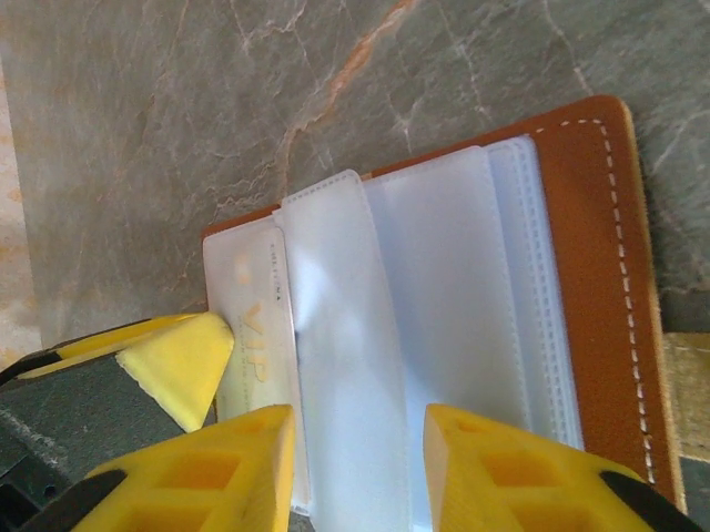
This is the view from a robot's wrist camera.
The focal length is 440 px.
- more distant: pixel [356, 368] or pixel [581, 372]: Pixel [356, 368]
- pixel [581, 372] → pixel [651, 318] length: 1.5 cm
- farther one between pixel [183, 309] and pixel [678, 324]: Pixel [183, 309]
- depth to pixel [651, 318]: 7.0 cm
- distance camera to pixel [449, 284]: 9.3 cm
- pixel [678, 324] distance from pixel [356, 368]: 7.0 cm
